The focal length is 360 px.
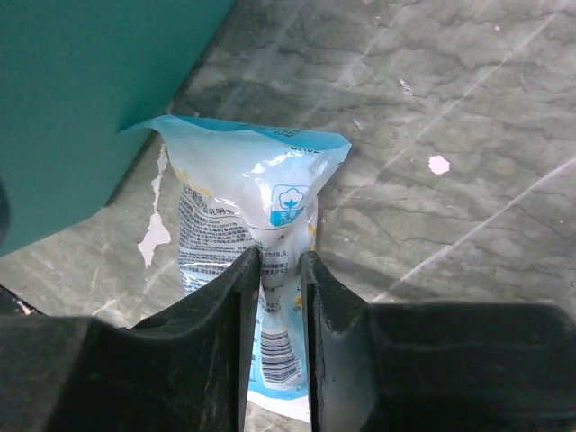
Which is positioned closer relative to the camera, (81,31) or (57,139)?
(81,31)

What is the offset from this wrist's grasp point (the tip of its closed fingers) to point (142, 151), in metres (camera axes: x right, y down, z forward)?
(-0.073, -0.048, 0.027)

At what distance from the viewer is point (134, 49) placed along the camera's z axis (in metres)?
0.11

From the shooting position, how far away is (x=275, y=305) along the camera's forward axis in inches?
5.82

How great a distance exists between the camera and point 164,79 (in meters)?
0.14

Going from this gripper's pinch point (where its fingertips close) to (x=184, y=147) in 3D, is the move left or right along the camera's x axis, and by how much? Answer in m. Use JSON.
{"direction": "left", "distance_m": 0.040}

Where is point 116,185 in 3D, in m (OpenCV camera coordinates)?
(-0.093, -0.014, 0.184)

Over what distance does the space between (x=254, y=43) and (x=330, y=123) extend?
4.3cm

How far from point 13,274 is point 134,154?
184 millimetres

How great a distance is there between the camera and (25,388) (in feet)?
0.10

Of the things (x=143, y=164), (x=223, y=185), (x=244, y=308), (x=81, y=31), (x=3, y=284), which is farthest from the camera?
(x=3, y=284)

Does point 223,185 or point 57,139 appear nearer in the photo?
point 57,139

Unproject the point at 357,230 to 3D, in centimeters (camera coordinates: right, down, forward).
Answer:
(2.6, 0.7, 14.9)

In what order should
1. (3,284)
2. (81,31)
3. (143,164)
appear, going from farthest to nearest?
1. (3,284)
2. (143,164)
3. (81,31)

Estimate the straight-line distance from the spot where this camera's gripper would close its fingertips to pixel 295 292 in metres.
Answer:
0.02

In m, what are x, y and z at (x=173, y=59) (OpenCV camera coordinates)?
(-0.045, -0.057, 0.130)

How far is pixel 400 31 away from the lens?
0.12m

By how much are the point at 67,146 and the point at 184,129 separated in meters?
0.04

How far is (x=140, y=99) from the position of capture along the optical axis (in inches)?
5.30

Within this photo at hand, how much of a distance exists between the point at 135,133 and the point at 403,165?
4.46 inches

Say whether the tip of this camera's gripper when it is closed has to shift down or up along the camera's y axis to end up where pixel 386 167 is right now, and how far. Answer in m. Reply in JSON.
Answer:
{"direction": "up", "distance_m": 0.034}

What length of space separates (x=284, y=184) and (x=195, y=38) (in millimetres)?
64

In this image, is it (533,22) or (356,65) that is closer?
(533,22)

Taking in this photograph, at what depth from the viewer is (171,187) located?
0.18 meters

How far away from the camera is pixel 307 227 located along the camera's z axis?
14.5 centimetres

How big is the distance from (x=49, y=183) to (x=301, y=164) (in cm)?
9.4

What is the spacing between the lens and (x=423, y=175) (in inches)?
5.17
